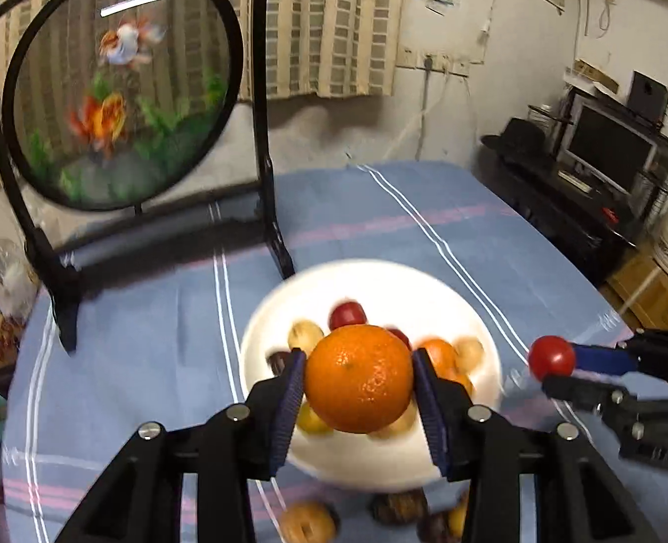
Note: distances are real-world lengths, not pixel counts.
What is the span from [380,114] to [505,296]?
34.88 inches

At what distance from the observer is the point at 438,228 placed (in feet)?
1.498

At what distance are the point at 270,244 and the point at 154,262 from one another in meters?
0.169

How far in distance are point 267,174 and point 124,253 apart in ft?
0.739

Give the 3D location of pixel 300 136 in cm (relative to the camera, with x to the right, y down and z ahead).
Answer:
(-12.3, -47.1, 99.3)

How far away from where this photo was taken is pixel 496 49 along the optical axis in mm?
894

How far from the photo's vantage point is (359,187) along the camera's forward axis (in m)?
0.539

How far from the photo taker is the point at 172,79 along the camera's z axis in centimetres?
24.5

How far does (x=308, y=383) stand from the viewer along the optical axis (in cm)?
11.4

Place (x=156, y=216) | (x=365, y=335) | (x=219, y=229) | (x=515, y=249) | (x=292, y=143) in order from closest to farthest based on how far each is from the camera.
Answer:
(x=365, y=335) → (x=156, y=216) → (x=219, y=229) → (x=515, y=249) → (x=292, y=143)

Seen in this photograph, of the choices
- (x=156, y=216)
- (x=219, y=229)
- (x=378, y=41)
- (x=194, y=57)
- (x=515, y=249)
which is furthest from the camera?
(x=378, y=41)

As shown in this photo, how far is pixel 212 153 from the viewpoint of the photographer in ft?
3.049

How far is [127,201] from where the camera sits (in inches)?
11.98

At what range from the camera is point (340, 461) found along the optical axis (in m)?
0.223

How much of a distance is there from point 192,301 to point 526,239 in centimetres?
52.9

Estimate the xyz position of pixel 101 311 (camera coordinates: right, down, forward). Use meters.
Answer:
(-0.332, 0.054, 0.339)

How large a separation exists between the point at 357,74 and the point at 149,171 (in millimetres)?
741

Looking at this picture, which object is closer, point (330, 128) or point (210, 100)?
point (210, 100)

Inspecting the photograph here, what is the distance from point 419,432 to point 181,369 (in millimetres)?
251

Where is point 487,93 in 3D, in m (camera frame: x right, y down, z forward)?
(0.640, -0.772, 1.032)

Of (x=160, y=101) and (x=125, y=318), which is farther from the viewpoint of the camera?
(x=125, y=318)

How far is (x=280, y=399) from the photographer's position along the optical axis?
89 millimetres

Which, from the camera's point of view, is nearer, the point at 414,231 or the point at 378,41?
the point at 414,231
